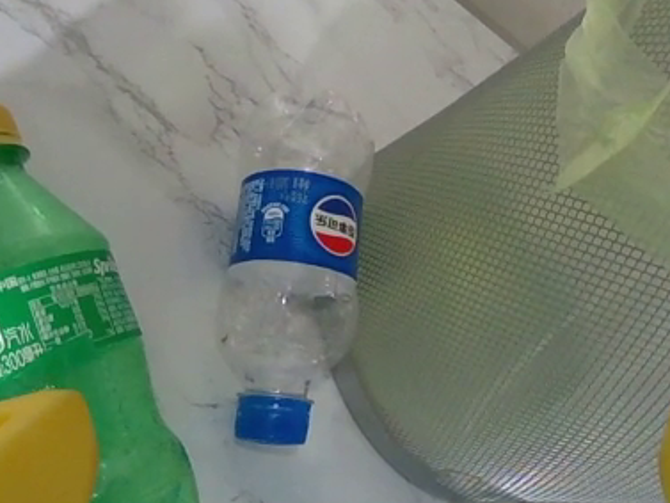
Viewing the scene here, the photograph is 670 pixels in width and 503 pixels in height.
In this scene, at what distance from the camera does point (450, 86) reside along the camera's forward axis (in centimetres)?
49.4

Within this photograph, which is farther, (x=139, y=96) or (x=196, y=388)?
(x=139, y=96)

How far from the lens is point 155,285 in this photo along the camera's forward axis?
0.305 metres

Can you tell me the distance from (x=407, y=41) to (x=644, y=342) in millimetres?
314

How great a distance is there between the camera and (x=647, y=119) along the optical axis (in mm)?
199

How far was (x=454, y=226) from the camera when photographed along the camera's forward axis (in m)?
0.282

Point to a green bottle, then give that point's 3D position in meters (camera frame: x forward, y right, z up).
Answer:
(38, 326), at (0.211, -0.087, -0.022)

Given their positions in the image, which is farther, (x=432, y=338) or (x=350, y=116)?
(x=350, y=116)

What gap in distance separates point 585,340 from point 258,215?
0.467ft

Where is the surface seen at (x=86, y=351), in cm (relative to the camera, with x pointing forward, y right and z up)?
(21.8, -7.6, -3.0)

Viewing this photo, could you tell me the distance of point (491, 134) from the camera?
27.3 cm

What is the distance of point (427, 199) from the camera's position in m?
0.300

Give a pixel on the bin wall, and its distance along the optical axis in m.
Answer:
(551, 306), 0.246 m

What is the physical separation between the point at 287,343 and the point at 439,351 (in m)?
0.064

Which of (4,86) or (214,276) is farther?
(214,276)

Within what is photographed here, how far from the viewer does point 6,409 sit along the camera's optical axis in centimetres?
8.8

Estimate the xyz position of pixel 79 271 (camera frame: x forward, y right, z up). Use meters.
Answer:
(0.223, -0.080, -0.006)

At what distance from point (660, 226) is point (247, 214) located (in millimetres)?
170

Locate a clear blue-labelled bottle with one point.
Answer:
(294, 260)

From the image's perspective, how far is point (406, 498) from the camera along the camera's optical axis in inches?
13.98
